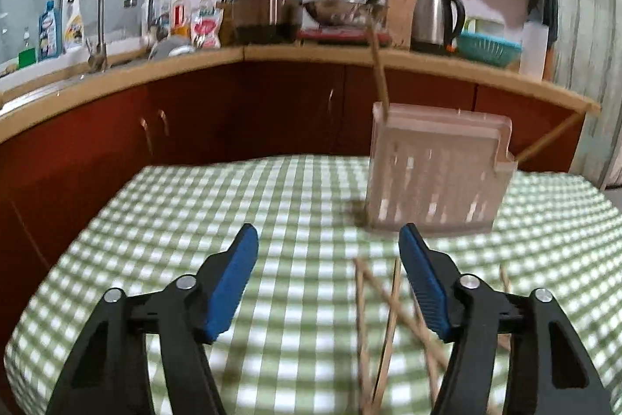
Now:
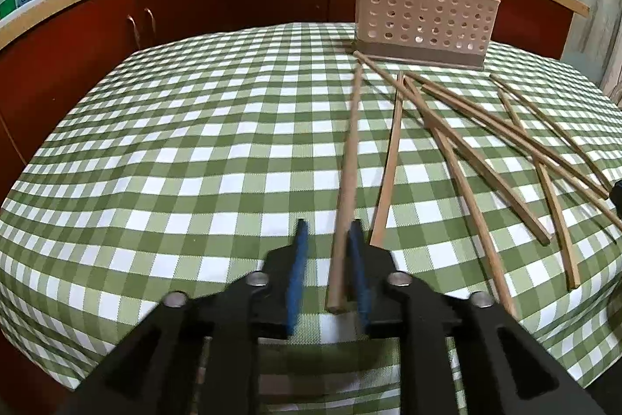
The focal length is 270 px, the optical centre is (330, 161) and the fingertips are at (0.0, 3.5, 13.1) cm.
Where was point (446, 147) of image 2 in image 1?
[432, 367]
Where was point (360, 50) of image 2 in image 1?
[369, 227]
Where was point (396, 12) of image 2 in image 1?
[409, 193]
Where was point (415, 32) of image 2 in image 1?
[426, 211]
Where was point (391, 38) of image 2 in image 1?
[401, 219]
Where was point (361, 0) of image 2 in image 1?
[375, 181]
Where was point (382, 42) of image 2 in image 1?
[391, 224]
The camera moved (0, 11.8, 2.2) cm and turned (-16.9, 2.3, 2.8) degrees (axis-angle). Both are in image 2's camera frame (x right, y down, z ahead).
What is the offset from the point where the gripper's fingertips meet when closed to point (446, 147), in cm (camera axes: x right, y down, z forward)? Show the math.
Match in image 1: (432, 367)
Lens distortion: too large to triangulate
Depth by eye ~ 18.0 cm
Right of the camera ~ 8.3 cm
Down from the camera ~ -1.0 cm
Offset = (right, down, depth) - fingertips = (8.3, -1.0, 18.0) - (0.0, 3.5, 13.1) = (8.3, -4.5, 4.9) cm
Between the fingers? no
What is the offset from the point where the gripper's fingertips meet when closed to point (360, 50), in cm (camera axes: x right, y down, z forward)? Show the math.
Match in image 1: (369, 227)
Lens distortion: too large to triangulate
Depth by eye ~ 31.2 cm
Right of the camera ~ 3.7 cm
Down from the camera ~ -13.7 cm
Offset = (right, down, depth) - fingertips = (3.7, -13.7, 31.2) - (0.0, 3.5, 13.1) = (3.7, -17.2, 18.1) cm
Between the fingers? no
